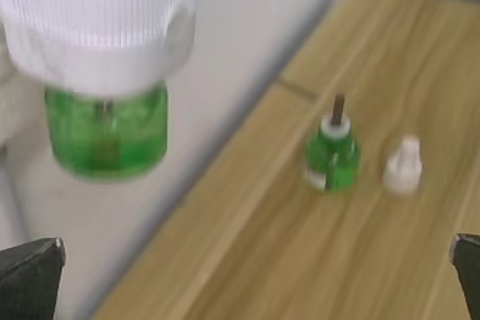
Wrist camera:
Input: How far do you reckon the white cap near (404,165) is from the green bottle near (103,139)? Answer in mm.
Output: I get 307mm.
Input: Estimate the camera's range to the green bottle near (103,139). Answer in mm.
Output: That's 190mm.
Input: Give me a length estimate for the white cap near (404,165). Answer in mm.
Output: Maybe 46mm.
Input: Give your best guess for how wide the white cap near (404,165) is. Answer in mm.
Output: Best guess: 26mm.
